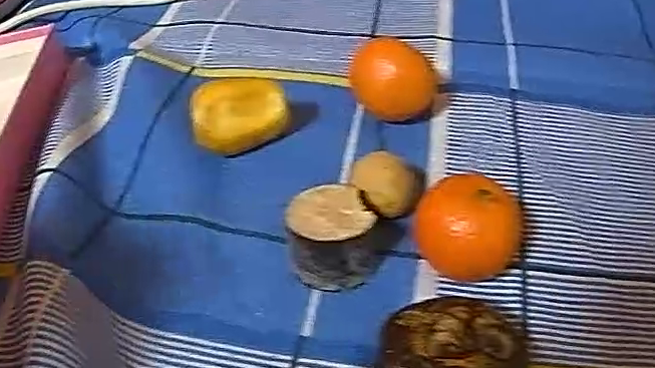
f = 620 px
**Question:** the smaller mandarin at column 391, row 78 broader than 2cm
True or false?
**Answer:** True

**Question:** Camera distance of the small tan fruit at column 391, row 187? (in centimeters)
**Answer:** 23.5cm

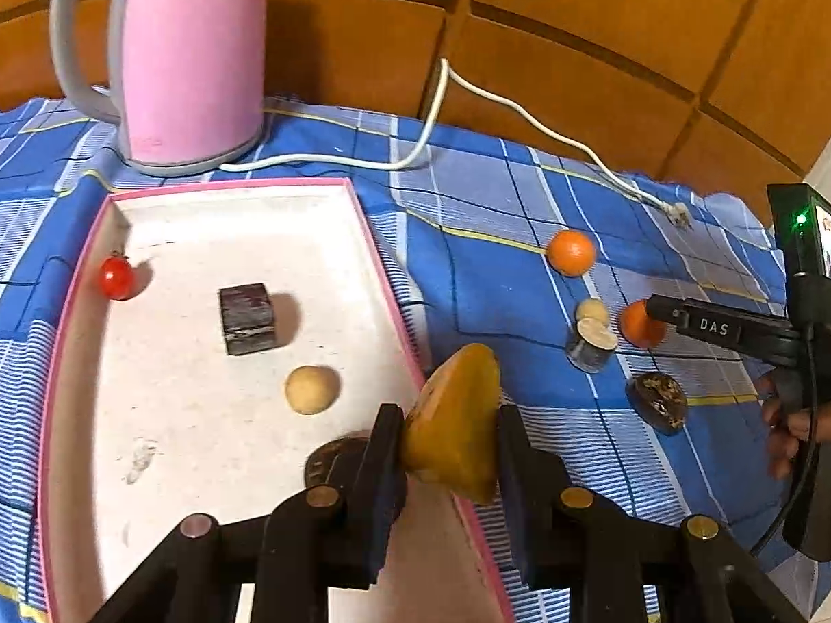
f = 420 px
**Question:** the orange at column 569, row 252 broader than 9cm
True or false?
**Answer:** False

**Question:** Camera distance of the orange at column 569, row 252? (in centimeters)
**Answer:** 33.2cm

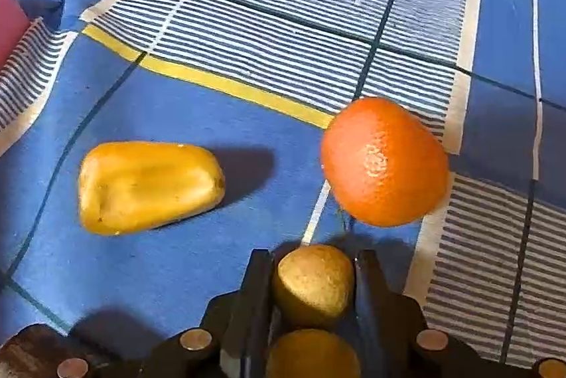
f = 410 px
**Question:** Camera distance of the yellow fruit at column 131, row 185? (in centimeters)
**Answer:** 11.2cm

